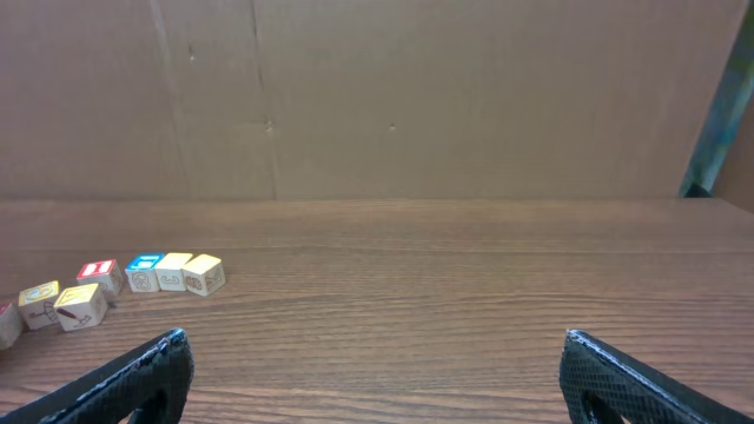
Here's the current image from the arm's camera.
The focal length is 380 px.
Dragging the wooden block @ (38, 298) to the left in the image: away from the centre or toward the centre?

away from the centre

If you had to point to where the wooden block @ (38, 298) is, would you point right or left of centre?

left

